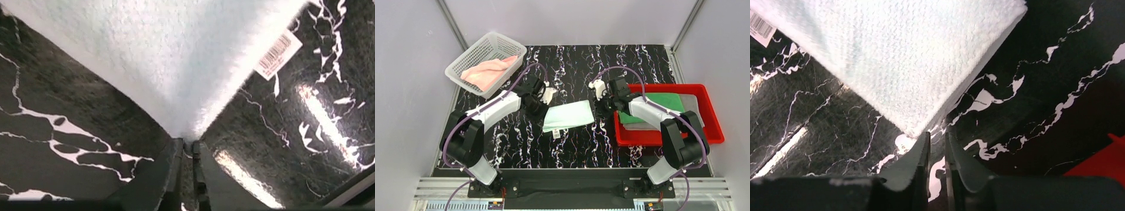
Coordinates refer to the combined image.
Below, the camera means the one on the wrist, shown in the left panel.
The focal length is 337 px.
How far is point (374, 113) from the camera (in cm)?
24.3
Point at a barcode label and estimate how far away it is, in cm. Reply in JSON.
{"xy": [277, 57], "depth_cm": 20.2}
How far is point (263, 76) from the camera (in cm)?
20.7
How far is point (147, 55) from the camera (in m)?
0.163
